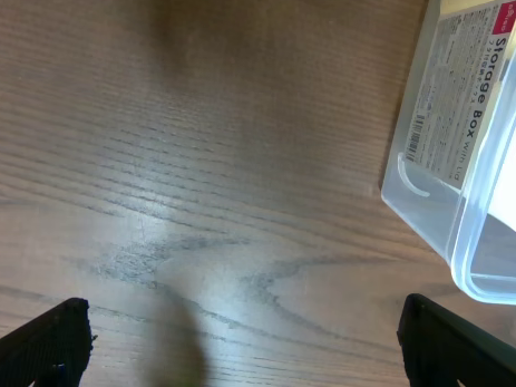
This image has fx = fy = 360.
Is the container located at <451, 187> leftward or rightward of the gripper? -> The container located at <451, 187>? right.
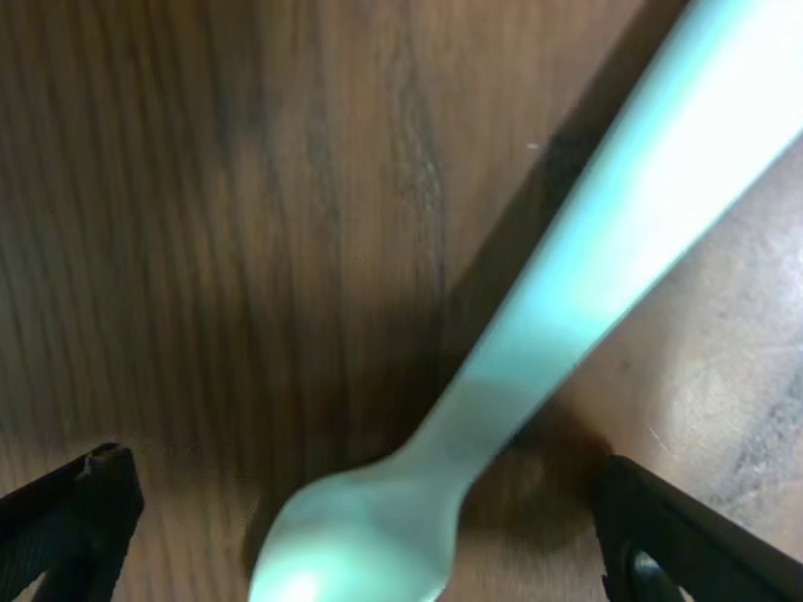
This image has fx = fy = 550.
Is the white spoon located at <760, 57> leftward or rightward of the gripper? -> The white spoon located at <760, 57>? right.
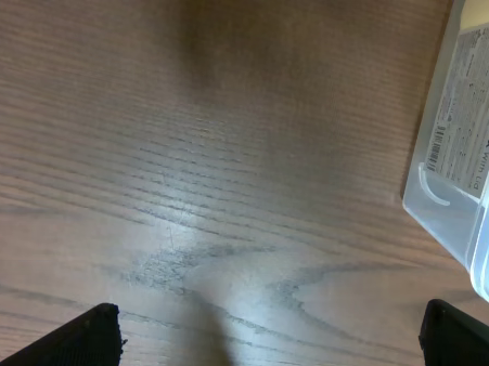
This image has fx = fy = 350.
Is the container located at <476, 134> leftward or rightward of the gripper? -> The container located at <476, 134>? right.
